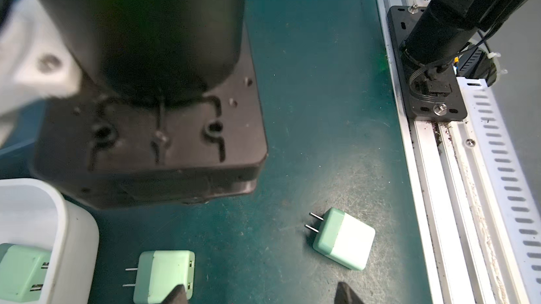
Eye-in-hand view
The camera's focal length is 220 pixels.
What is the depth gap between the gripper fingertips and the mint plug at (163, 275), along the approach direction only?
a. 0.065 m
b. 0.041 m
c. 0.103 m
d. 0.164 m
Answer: a
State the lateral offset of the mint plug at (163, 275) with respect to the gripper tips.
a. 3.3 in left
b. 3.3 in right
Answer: a
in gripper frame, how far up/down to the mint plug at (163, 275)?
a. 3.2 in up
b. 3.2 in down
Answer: b
